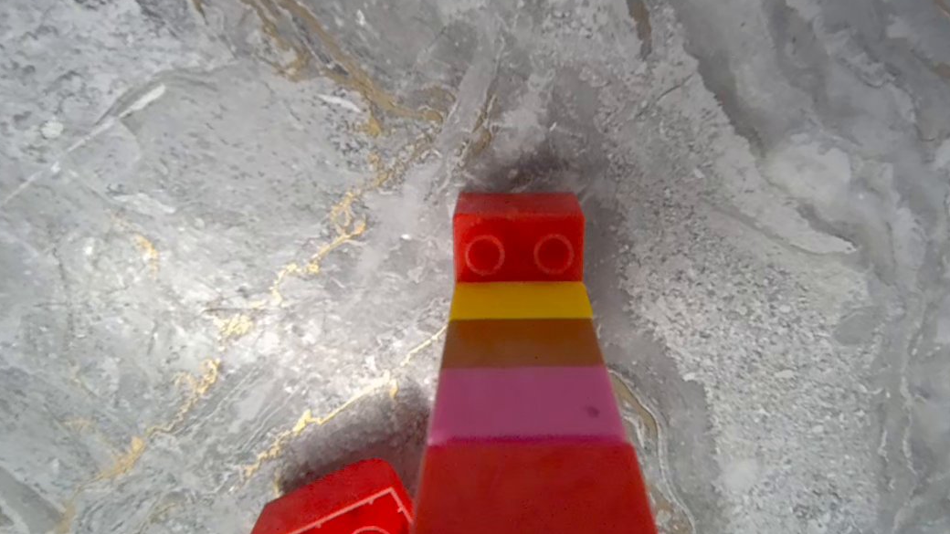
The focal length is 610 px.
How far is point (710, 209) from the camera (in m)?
0.16
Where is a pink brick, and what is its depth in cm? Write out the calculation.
Location: (493, 404)
Opposite edges: (433, 405), (615, 404)
Apparent size = √((615 − 433)² + (405 − 404)²) = 182 px
Real size ≈ 3.0 cm
Depth = focal length × real size ÷ apparent size = 610 × 3.0 ÷ 182 = 10.1 cm
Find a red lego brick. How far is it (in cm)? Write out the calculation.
Location: (518, 233)
Opposite edges: (454, 237), (584, 237)
Apparent size = 584 − 454 = 130 px
Real size ≈ 3.0 cm
Depth = focal length × real size ÷ apparent size = 610 × 3.0 ÷ 130 = 14.1 cm
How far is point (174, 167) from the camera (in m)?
0.15
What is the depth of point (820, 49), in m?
0.15
